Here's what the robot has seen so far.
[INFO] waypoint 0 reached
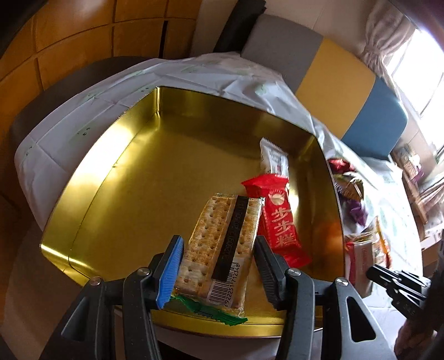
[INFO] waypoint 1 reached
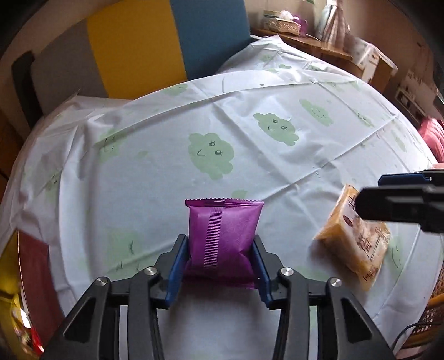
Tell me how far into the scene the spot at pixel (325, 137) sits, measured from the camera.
Looks like 18.0cm.
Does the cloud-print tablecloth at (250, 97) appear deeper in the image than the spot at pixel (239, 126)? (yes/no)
Yes
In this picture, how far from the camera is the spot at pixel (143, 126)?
The depth is 19.3cm.
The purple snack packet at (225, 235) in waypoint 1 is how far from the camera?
Maybe 9.5cm.
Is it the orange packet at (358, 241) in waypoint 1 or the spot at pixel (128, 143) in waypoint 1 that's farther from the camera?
That would be the spot at pixel (128, 143) in waypoint 1.
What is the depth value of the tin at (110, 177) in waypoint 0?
The tin at (110, 177) in waypoint 0 sits about 17.4cm away.
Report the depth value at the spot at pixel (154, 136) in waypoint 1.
18.3cm or so.
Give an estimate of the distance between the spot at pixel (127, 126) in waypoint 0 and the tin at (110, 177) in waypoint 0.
I get 6.9cm.
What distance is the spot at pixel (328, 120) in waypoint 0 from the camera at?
Its depth is about 74.1cm.
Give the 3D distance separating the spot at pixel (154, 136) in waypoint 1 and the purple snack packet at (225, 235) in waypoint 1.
The distance is about 14.9cm.
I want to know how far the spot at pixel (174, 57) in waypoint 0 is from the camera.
I'd say 89.5cm.
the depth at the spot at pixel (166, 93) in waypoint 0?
Estimated at 22.4cm.
